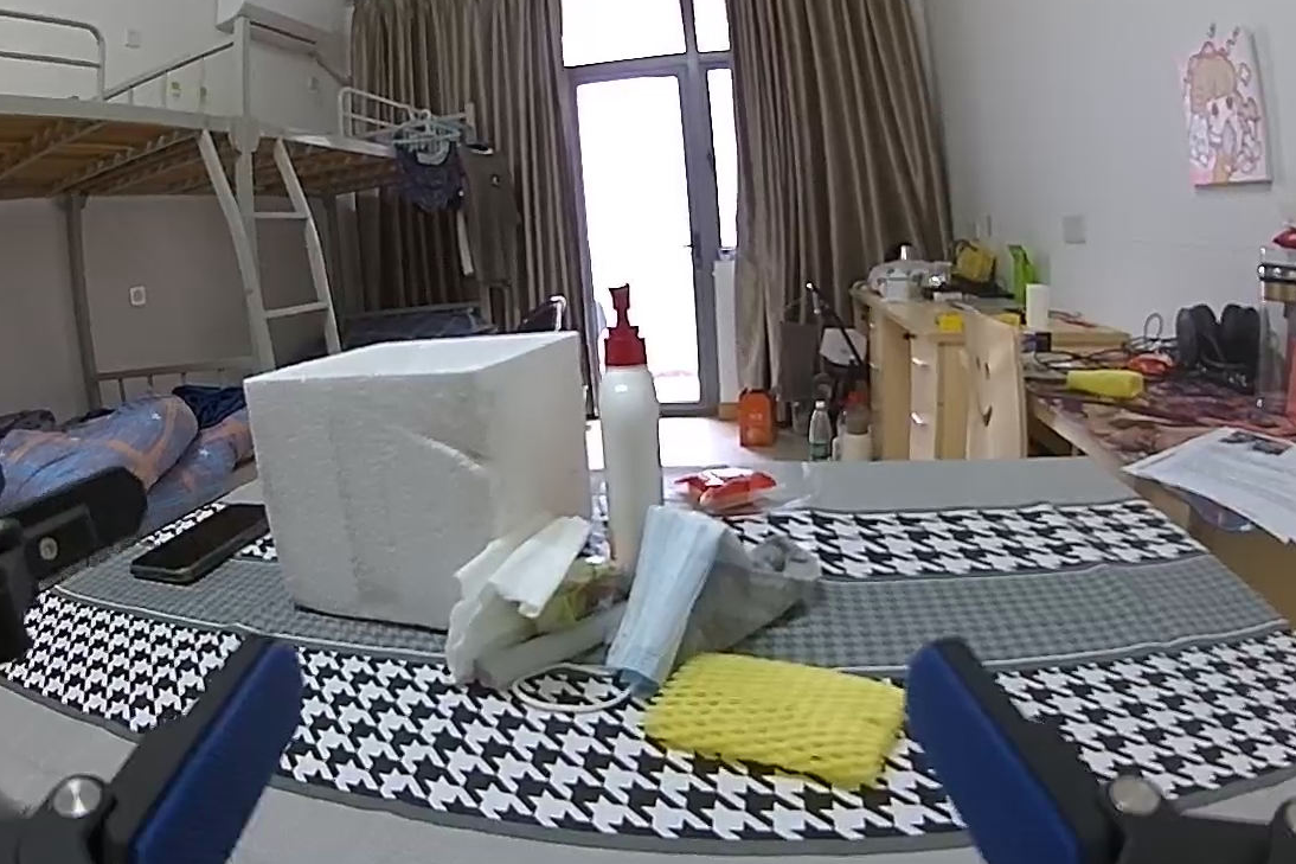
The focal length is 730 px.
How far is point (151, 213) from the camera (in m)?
2.583
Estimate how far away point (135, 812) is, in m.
0.061
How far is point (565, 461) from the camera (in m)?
0.485
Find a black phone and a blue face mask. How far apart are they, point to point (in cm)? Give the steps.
Black phone: pixel (210, 542), depth ≈ 55.2 cm
Blue face mask: pixel (677, 542), depth ≈ 36.1 cm
Gap in the image plane ≈ 37.5 cm
Depth gap = 55.2 − 36.1 = 19.1 cm
Distance = √(gap in the image plane² + depth gap²) = √(37.5² + 19.1²) = 42.1 cm
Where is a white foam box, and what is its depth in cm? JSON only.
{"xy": [401, 455], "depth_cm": 38.6}
